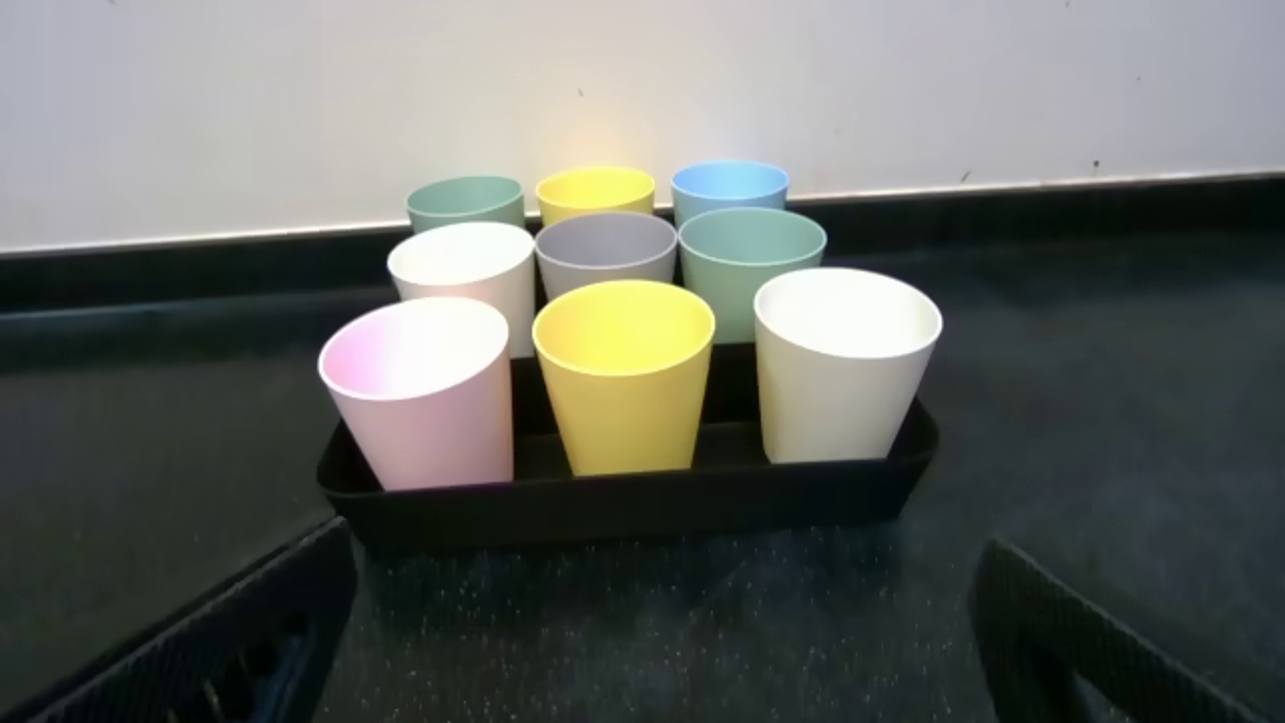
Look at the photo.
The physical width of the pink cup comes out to three inches.
